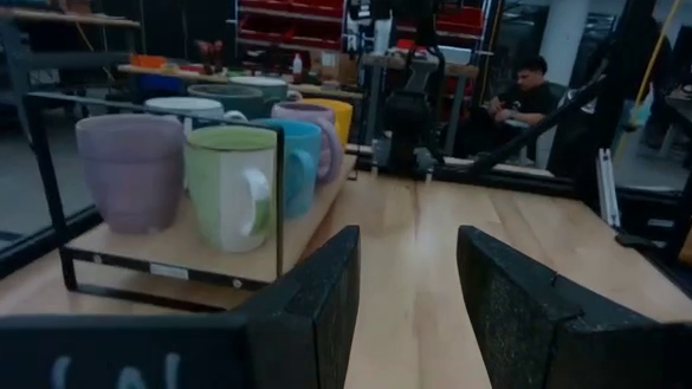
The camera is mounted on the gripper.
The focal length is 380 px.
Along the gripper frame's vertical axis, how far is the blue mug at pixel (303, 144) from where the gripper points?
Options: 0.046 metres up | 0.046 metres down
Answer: 0.046 metres down
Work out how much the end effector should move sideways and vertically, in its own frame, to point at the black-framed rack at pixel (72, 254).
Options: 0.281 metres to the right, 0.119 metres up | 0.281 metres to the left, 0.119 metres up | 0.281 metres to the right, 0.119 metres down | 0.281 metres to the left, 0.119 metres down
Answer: 0.281 metres to the left, 0.119 metres down
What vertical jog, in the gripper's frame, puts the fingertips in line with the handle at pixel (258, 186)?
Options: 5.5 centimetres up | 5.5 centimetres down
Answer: 5.5 centimetres down
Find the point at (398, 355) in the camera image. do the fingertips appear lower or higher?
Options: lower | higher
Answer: higher
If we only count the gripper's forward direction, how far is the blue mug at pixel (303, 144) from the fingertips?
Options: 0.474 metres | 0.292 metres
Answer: 0.292 metres
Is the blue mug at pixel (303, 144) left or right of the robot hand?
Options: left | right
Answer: left
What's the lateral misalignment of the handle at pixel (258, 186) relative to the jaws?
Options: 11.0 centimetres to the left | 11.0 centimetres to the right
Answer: 11.0 centimetres to the left
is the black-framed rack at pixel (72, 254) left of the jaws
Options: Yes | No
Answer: Yes
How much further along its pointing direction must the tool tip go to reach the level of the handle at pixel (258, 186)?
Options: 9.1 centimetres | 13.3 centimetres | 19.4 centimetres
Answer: 19.4 centimetres
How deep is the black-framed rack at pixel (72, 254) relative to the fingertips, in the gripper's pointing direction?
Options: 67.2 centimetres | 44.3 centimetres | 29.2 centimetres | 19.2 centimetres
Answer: 19.2 centimetres
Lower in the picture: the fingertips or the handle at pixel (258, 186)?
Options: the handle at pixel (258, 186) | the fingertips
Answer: the fingertips
